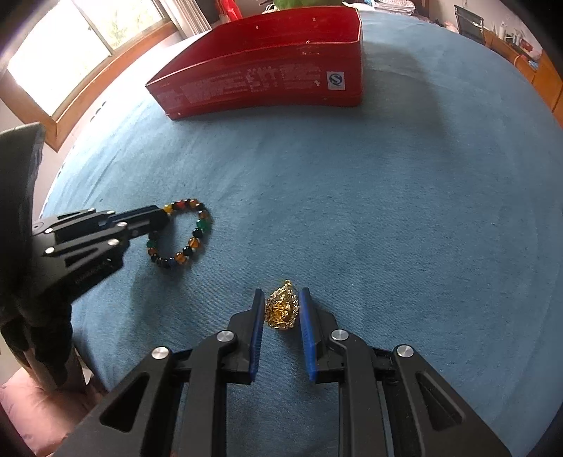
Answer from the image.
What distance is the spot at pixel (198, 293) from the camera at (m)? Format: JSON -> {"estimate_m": 0.14}
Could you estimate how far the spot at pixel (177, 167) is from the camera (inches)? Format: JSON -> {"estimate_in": 8}
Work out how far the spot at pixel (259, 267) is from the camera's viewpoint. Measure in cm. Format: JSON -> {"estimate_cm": 14}
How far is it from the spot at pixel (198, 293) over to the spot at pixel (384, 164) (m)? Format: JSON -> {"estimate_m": 0.16}
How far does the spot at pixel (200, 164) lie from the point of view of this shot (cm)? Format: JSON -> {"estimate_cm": 18}
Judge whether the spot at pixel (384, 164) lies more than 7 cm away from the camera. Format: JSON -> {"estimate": true}
